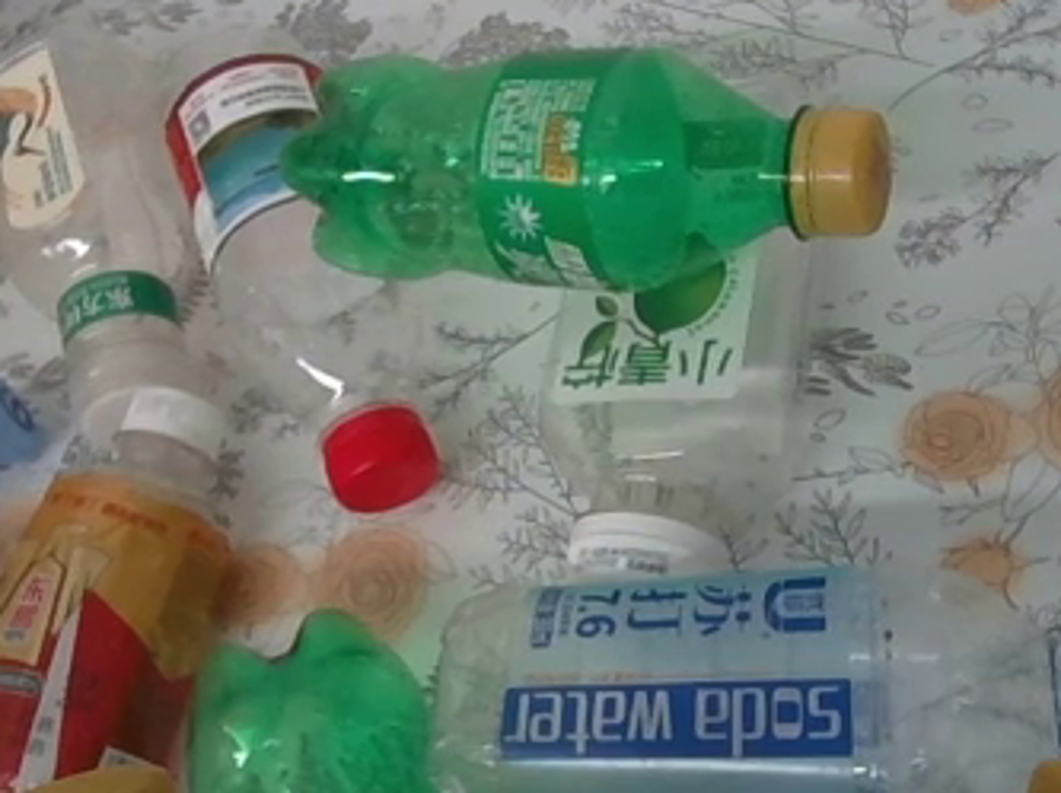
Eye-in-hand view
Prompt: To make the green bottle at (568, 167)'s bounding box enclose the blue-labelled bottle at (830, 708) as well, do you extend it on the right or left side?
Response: right

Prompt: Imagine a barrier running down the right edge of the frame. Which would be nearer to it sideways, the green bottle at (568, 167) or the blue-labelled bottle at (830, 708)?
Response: the blue-labelled bottle

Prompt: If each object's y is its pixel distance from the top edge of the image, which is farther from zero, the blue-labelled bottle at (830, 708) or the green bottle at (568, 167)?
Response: the blue-labelled bottle

